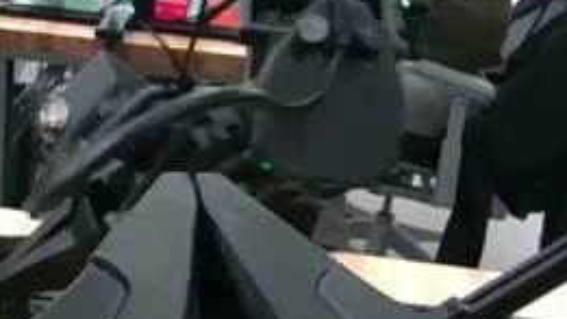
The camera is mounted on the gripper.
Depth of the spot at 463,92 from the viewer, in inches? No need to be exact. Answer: 74 in
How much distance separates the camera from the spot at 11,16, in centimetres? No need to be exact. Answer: 151 cm
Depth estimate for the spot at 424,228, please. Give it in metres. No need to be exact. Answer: 2.34 m
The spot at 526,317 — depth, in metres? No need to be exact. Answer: 0.68 m
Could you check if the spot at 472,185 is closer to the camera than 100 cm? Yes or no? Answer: no
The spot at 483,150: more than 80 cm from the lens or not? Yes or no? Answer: yes
